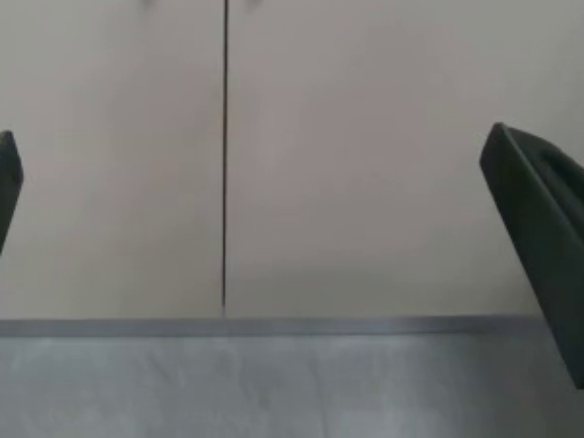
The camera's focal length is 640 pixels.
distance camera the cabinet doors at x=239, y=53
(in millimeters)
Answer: around 506 millimeters
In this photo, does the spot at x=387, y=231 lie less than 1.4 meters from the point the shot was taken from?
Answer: yes
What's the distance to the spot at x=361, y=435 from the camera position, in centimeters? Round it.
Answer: around 82 centimeters
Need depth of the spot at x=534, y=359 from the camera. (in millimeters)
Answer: around 921 millimeters
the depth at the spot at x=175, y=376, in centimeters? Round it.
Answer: around 85 centimeters
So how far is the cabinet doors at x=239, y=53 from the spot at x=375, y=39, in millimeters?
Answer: around 110 millimeters
